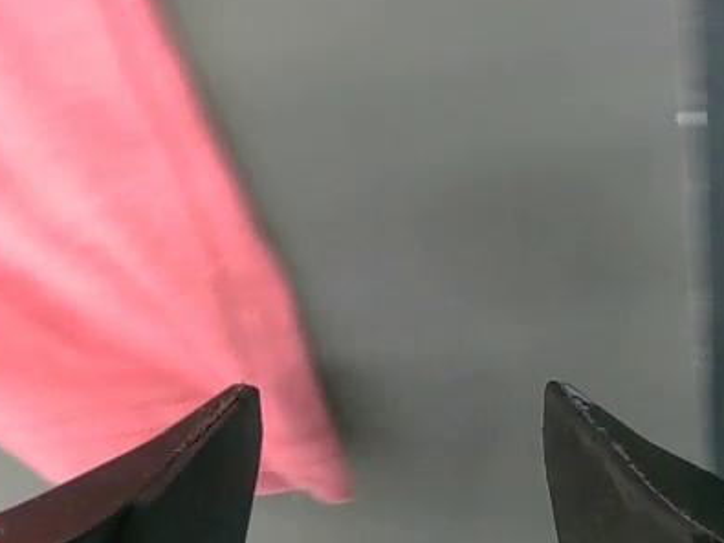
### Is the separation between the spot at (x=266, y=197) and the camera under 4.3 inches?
No

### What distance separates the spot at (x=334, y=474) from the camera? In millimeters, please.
About 178 millimeters

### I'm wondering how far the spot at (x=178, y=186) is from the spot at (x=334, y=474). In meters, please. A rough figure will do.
About 0.08 meters

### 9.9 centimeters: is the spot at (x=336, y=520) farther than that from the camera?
Yes

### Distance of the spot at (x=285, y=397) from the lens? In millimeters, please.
About 174 millimeters

